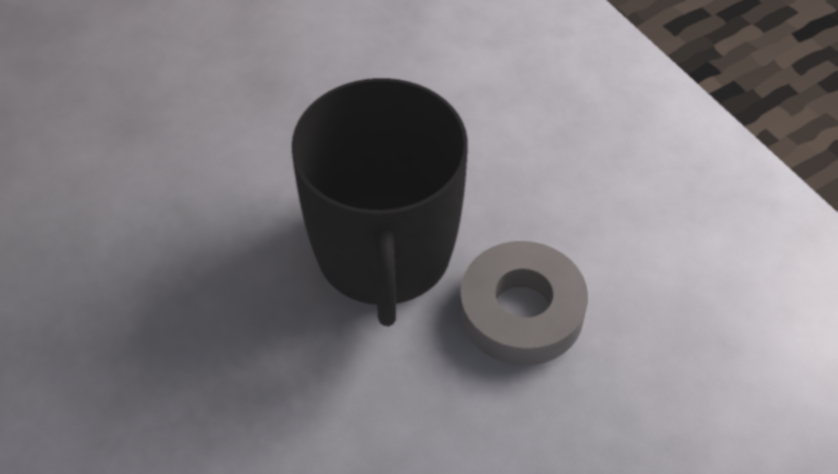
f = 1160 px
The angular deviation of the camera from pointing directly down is 35 degrees.
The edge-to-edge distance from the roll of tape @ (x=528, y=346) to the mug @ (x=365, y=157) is 1.2 centimeters.
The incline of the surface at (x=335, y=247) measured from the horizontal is 88 degrees.
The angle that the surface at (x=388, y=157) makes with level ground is 85 degrees.
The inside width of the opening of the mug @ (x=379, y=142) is 8.7 centimeters.
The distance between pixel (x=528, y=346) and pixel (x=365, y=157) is 14.8 centimeters.
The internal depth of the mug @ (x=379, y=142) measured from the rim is 9.3 centimeters.
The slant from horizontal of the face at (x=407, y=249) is 88 degrees.
